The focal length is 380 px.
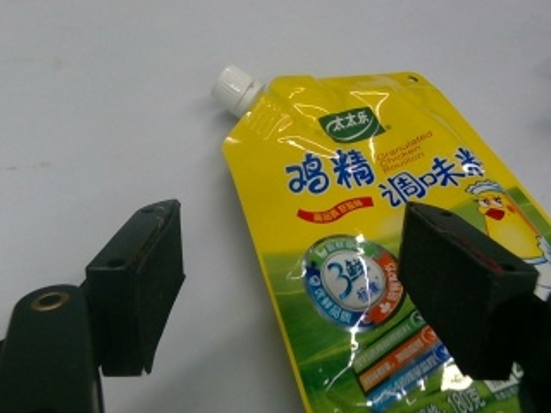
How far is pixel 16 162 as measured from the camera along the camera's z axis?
6.60 inches

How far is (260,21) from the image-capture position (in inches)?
9.86

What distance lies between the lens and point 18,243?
15.0 cm

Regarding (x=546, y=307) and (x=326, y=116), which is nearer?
(x=546, y=307)

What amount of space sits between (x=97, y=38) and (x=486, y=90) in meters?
0.249

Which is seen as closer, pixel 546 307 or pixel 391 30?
pixel 546 307

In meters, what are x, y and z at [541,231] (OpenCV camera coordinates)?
(0.124, 0.012, 0.181)

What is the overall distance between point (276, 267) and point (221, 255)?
29mm

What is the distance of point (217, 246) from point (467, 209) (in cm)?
11.0

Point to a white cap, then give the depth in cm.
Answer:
[235, 88], 18.5 cm

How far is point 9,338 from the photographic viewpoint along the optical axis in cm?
5.5

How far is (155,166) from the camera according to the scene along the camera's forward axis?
0.592 feet

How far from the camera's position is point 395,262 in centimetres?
15.7

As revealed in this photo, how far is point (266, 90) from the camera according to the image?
192 mm

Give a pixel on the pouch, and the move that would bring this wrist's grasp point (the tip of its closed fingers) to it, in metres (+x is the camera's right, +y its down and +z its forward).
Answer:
[372,172], offset (0.045, -0.024, 0.076)

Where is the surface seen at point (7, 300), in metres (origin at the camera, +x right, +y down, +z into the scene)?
(-0.104, 0.036, 0.138)

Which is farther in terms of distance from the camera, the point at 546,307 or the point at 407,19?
the point at 407,19

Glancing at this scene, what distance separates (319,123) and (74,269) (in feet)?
0.449

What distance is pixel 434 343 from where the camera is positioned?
13.0cm
